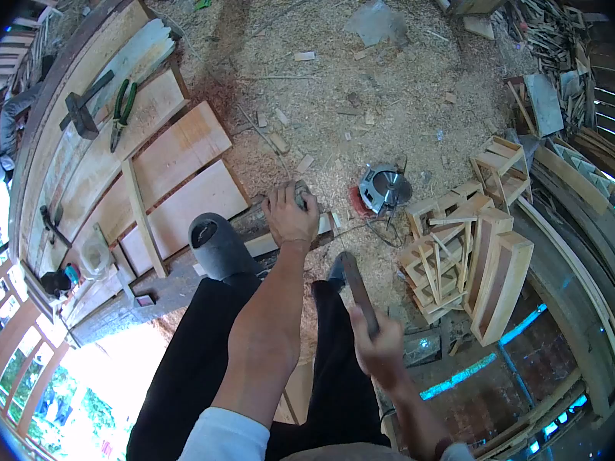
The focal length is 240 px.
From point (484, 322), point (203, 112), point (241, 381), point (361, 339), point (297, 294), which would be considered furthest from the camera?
point (484, 322)

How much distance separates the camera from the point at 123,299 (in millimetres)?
632

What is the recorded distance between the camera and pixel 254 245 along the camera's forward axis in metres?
0.491

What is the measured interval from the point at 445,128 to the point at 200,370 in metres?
1.210

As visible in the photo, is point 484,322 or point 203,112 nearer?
point 203,112

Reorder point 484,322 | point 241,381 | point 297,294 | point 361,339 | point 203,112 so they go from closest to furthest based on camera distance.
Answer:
1. point 241,381
2. point 361,339
3. point 297,294
4. point 203,112
5. point 484,322

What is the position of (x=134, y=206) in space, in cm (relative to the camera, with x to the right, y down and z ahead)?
(-44.2, -6.1, 48.3)

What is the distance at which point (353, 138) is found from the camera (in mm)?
941

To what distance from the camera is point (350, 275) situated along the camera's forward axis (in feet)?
1.100

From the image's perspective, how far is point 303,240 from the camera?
1.439 ft

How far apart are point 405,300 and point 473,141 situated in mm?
937

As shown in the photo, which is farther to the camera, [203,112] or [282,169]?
[282,169]

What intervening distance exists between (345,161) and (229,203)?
2.032ft

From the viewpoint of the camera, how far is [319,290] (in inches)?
34.95

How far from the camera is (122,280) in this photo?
0.583 metres

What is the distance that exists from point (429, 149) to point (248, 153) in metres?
0.798

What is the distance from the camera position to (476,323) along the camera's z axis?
83.9 cm

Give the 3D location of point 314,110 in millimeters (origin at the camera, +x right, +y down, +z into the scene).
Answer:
(25, -491, 886)

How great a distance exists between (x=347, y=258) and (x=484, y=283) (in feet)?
2.756

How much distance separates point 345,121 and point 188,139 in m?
0.684

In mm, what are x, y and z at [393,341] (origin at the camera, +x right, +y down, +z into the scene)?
(110, 142, 265)

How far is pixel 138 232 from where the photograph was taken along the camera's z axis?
0.522 meters

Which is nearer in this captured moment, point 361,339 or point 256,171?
point 361,339
